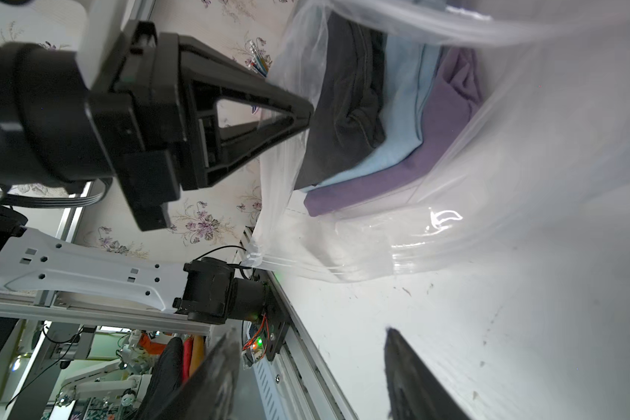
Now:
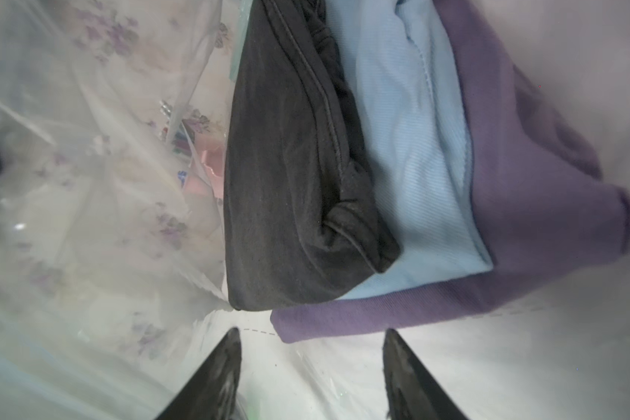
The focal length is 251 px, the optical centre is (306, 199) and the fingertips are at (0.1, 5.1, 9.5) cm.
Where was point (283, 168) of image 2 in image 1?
[333, 89]
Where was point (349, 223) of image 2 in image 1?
[361, 116]
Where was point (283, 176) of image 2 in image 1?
[331, 94]
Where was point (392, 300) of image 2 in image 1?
[377, 174]
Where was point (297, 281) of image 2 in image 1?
[328, 156]
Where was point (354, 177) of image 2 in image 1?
[369, 96]
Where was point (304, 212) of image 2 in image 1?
[339, 112]
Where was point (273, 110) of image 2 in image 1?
[333, 56]
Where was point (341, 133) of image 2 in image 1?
[369, 73]
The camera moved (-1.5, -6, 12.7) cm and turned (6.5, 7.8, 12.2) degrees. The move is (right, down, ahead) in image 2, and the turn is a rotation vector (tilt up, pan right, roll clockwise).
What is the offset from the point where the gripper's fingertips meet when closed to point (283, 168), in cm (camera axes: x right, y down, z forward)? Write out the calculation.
In image 1: (333, 89)
Lens distortion: small, but non-square pixels can throw off triangulation
Estimated depth ≈ 16.8 cm
Right of the camera ≈ -1.5 cm
Down from the camera ≈ -1.9 cm
From the fingertips = (right, down, depth) − fingertips = (-1.5, -1.9, 16.8) − (0.1, 5.1, 9.5) = (-1.6, -7.0, 7.3) cm
Between the fingers? no
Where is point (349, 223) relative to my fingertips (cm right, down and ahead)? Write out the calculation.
In image 1: (361, 116)
Lens distortion: small, but non-square pixels can throw off triangulation
Estimated depth ≈ 12.2 cm
Right of the camera = (x − centre x) × depth / focal length = (349 − 306) × 12.2 / 251 = 2.1 cm
Down from the camera = (y − centre y) × depth / focal length = (223 − 199) × 12.2 / 251 = 1.2 cm
From the fingertips = (right, down, depth) − fingertips = (2.1, 1.2, 12.2) − (0.1, 5.1, 9.5) = (2.0, -3.9, 2.7) cm
Between the fingers? no
